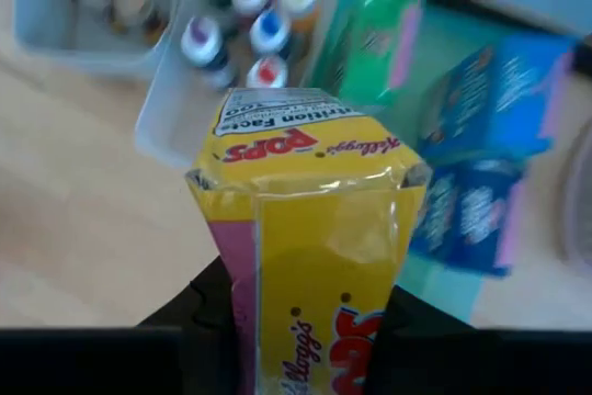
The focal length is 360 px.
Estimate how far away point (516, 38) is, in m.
0.226
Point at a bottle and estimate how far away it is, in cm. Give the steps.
Pixel: (203, 48)
Edge pixels: (189, 61), (225, 46)
Span in the image = sqrt((225 - 189)^2 + (61 - 46)^2) = 39 px
Actual span ≈ 3.1 cm
Distance = focal length * actual span / span in the image = 360 * 3.1 / 39 = 28.6 cm
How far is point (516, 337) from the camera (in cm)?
3.6
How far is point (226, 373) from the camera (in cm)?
6.3
